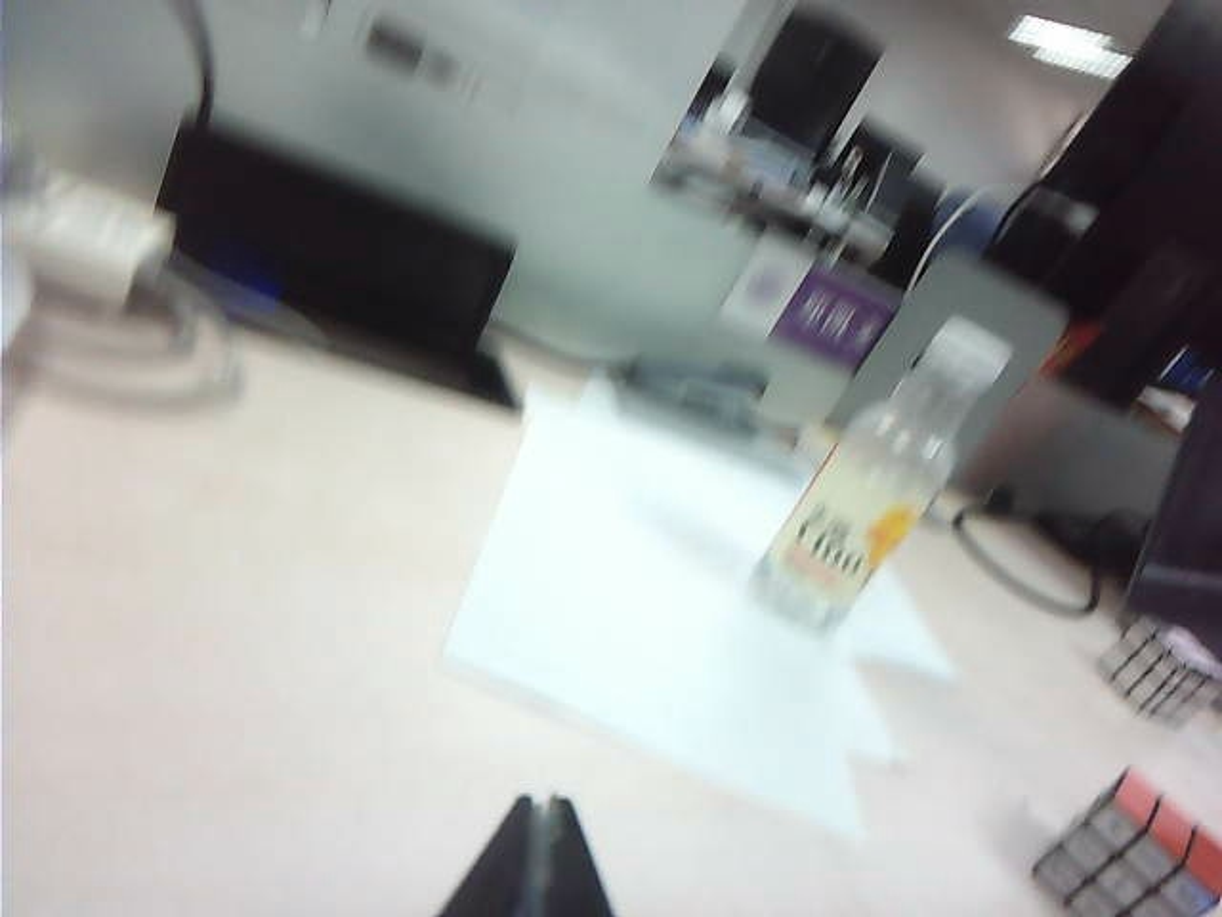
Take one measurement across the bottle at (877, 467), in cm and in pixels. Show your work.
True span: about 6.1 cm
Edge pixels: (839, 442), (930, 501)
Span in pixels = sqrt((930 - 839)^2 + (501 - 442)^2) = 108 px
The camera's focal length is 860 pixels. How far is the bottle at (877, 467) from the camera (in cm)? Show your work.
Distance = focal length * true span / span in pixels = 860 * 6.1 / 108 = 48.6 cm
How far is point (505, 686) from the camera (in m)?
0.363
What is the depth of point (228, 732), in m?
0.282
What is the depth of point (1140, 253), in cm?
104.8
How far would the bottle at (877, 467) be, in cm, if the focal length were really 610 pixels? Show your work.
Distance = focal length * true span / span in pixels = 610 * 6.1 / 108 = 34.5 cm
